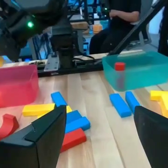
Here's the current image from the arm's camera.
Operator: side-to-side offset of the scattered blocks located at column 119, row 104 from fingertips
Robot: Close to 64 mm right.
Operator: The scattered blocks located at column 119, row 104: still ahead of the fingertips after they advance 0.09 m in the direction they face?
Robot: yep
